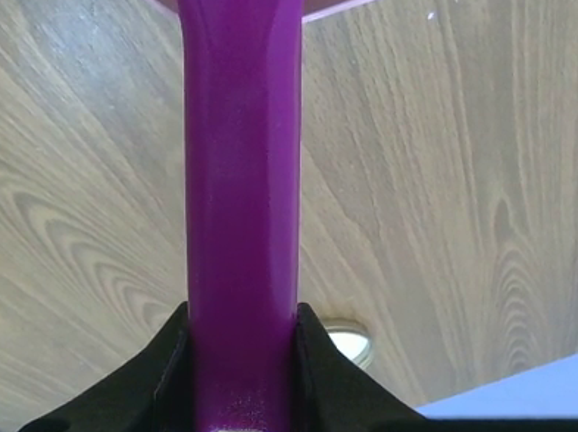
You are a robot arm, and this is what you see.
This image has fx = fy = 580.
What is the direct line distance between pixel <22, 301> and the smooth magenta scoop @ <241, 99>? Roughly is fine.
~25 cm

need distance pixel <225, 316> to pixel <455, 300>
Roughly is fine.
~32 cm

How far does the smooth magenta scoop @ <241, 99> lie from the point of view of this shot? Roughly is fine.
~11 cm

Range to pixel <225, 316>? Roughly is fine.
~12 cm

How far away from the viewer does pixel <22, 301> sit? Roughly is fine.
~31 cm

